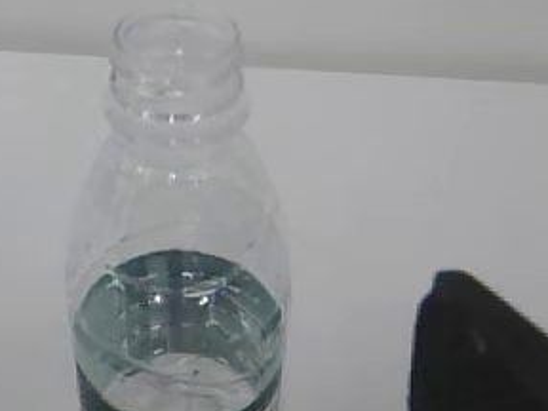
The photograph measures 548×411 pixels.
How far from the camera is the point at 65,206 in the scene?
0.404 m

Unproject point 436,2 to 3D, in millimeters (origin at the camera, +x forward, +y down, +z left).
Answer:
(504, -109, -87)

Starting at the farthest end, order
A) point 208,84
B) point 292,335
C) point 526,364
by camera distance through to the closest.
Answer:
point 292,335 > point 208,84 > point 526,364

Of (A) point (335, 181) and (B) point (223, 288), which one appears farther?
(A) point (335, 181)

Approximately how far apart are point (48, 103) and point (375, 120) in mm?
163

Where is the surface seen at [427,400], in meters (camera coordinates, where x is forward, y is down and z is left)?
(0.116, 0.023, -0.018)

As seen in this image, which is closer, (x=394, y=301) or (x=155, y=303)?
(x=155, y=303)

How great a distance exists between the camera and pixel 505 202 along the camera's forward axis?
422 millimetres

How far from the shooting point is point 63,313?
1.179 feet

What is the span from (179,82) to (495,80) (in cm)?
33.4

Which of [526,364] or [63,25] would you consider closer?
[526,364]

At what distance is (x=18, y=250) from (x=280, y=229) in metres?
0.111

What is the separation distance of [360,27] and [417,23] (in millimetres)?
30

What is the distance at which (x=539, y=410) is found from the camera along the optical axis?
9.0 centimetres

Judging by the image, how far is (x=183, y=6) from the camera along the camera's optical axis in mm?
507

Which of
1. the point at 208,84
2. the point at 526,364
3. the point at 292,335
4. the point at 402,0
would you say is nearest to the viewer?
the point at 526,364

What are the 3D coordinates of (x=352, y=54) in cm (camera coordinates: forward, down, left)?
(52.6, -8.5, -4.4)

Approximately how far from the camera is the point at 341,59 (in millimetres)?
528

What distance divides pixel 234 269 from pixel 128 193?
31 mm

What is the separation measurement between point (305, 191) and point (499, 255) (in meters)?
0.084

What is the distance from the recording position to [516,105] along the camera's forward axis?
47.7 cm

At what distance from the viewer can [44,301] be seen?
1.192 ft

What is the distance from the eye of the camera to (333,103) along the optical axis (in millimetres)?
472
